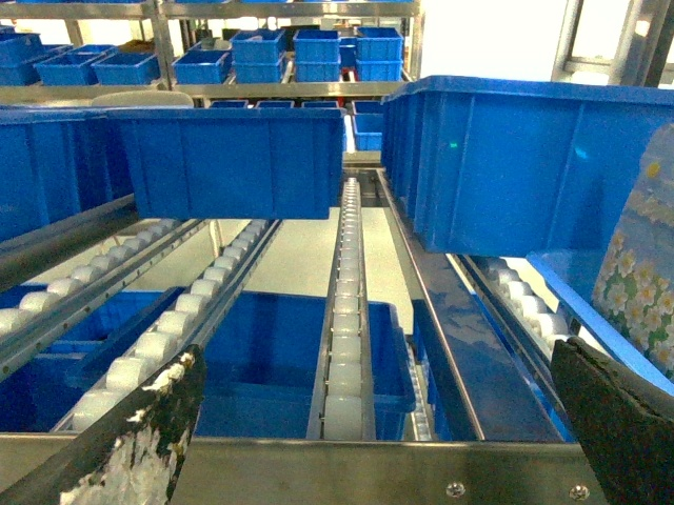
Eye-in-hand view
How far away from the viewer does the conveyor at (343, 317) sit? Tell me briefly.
The depth of the conveyor at (343, 317) is 0.373 metres.
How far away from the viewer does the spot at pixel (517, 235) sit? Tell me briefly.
The depth of the spot at pixel (517, 235) is 0.435 metres.
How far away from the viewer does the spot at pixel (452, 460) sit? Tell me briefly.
The depth of the spot at pixel (452, 460) is 0.197 metres.
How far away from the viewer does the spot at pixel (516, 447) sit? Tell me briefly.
The depth of the spot at pixel (516, 447) is 0.195 metres.
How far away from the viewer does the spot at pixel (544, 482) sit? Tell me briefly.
The depth of the spot at pixel (544, 482) is 0.196 metres.
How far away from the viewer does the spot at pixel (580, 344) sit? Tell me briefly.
The depth of the spot at pixel (580, 344) is 0.093 metres.
